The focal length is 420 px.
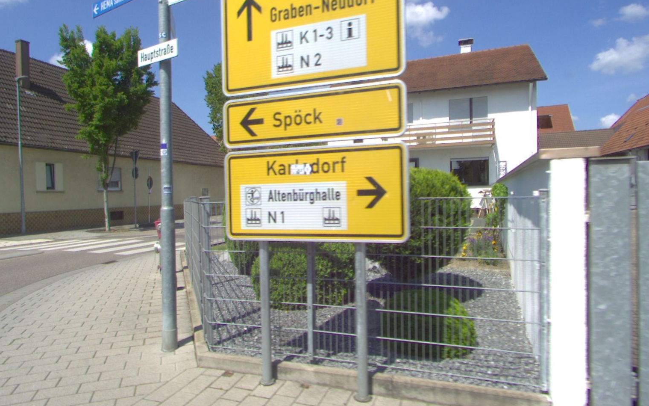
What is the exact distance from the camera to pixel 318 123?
289 cm

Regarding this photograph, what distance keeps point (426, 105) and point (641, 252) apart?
1.57 m

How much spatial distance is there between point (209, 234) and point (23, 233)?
18.2m

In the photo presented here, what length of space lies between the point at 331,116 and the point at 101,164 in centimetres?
1976

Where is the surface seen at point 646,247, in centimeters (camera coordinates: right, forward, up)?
(192, 262, -26)

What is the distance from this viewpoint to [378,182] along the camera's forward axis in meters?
2.77

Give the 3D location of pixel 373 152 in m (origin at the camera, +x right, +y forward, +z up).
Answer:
(0.31, 2.76, 0.31)

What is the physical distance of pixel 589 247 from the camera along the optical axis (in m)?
2.65

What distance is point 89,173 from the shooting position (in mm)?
21199

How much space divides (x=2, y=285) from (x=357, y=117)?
7764 mm

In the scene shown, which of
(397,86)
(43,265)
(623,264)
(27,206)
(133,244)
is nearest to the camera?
(623,264)

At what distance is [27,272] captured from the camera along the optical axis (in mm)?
8545

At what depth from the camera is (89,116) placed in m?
19.0

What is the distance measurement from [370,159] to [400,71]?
1.89 feet

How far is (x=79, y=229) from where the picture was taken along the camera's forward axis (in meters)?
19.7

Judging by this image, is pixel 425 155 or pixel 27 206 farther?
pixel 27 206

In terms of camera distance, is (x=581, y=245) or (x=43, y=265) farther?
(x=43, y=265)

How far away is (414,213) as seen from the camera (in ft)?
9.34

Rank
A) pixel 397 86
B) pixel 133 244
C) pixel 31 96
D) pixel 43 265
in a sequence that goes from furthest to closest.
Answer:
1. pixel 31 96
2. pixel 133 244
3. pixel 43 265
4. pixel 397 86

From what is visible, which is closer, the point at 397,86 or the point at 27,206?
the point at 397,86

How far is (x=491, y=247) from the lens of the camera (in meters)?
7.87

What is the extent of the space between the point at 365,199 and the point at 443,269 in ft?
8.70

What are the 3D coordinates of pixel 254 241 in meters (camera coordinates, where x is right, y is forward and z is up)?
(-0.57, 3.33, -0.29)
